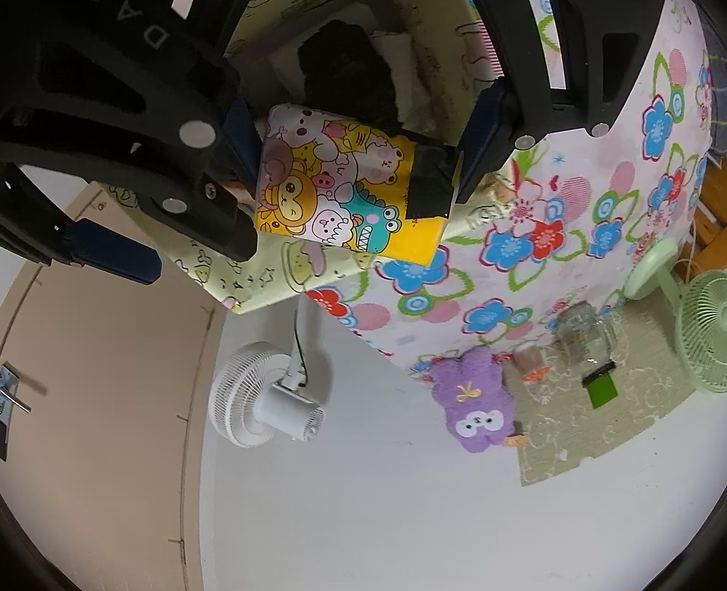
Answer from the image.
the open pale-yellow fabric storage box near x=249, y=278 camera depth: 20 cm
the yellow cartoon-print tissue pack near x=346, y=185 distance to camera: 9 cm
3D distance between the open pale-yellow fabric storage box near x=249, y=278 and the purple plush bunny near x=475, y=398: 42 cm
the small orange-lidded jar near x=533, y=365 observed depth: 45 cm
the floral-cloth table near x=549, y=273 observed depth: 33 cm
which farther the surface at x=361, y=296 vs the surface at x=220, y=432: the surface at x=220, y=432
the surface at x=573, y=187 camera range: 22 cm
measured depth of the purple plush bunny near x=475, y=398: 45 cm
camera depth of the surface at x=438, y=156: 9 cm
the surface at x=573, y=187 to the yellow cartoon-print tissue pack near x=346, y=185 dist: 27 cm
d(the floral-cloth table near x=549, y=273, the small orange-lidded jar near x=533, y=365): 21 cm
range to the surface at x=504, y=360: 54 cm
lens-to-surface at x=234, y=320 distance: 125 cm
